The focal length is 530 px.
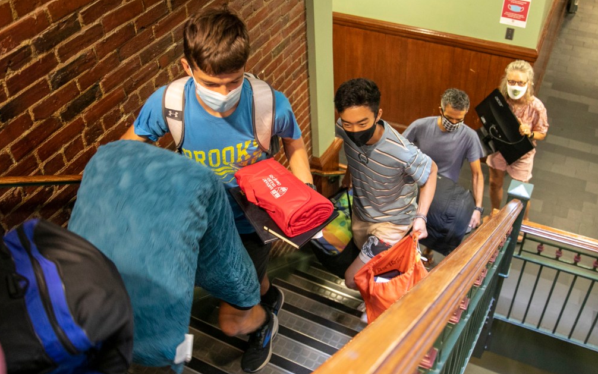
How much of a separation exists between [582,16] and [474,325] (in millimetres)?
8576

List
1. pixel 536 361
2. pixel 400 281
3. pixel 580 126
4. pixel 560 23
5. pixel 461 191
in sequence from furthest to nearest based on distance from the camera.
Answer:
1. pixel 560 23
2. pixel 580 126
3. pixel 536 361
4. pixel 461 191
5. pixel 400 281

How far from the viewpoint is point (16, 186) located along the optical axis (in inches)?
80.0

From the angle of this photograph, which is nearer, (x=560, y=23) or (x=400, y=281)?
(x=400, y=281)

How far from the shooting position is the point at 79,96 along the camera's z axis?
2356mm

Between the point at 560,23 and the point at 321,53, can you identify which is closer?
the point at 321,53

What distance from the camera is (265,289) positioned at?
305cm

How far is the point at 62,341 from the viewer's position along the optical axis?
102 centimetres

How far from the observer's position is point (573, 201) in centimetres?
586

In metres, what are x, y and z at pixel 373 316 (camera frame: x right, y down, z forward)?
(0.45, 0.78, 3.17)

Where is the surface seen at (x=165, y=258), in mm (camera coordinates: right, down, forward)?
(-325, 175, 1302)

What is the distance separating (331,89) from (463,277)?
3096 millimetres

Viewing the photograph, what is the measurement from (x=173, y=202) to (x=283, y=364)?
71.7 inches

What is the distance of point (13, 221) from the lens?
7.35 ft

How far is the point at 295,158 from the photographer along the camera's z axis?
2.59 metres

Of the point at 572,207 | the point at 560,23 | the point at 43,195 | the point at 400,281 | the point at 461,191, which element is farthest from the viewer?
the point at 560,23

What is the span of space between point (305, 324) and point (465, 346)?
1.01 metres

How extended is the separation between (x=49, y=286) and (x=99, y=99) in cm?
156

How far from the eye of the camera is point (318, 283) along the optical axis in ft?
12.8

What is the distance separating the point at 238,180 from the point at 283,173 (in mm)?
205

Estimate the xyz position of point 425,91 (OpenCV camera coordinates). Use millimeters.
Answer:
(1609, -1205, 6600)

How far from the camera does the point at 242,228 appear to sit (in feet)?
8.60
